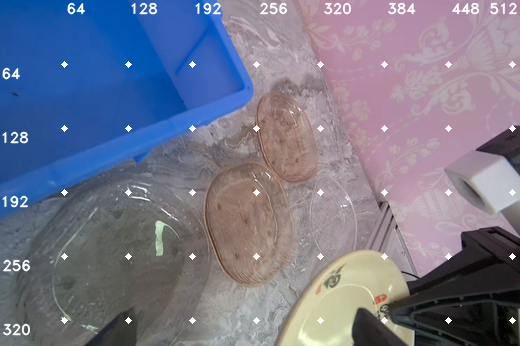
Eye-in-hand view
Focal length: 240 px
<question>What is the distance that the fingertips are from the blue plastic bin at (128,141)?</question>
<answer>119 mm</answer>
